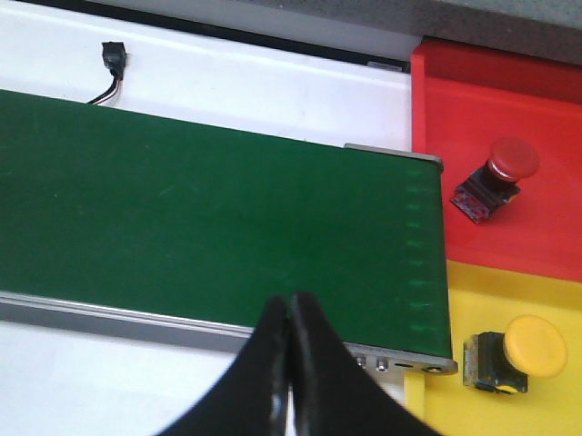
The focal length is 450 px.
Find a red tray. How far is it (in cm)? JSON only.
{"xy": [477, 95], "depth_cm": 48.7}
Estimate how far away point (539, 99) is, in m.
0.493
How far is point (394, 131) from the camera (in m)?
0.451
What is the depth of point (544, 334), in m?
0.279
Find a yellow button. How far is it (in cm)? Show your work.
Position in the image: (534, 345)
Edges: (504, 346), (565, 346)
Apparent span = 565 - 504 = 61 px
Real span ~ 3.7 cm
Depth = focal length * real span / apparent span = 450 * 3.7 / 61 = 27.3 cm
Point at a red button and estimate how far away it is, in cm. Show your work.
Position in the image: (514, 161)
Edges: (489, 159), (538, 159)
Apparent span = 538 - 489 = 49 px
Real span ~ 3.6 cm
Depth = focal length * real span / apparent span = 450 * 3.6 / 49 = 33.1 cm
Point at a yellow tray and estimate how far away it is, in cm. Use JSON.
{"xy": [487, 295], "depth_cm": 36.8}
